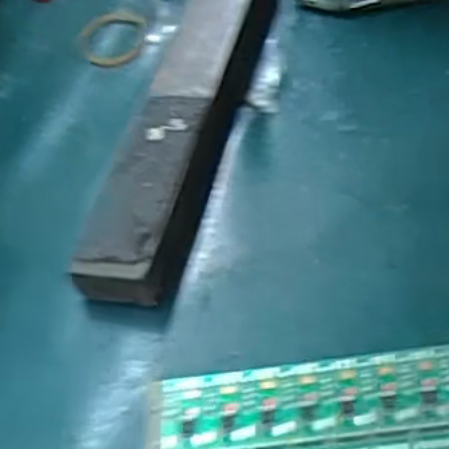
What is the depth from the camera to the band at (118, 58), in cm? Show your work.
Edges: (79, 39), (145, 39)
True size parallel to the image plane ≈ 3.1 cm
Size in pixels = 145 − 79 = 66 px
Focal length ≈ 800 px
Depth = focal length × true size / size in pixels = 800 × 3.1 / 66 = 37.6 cm
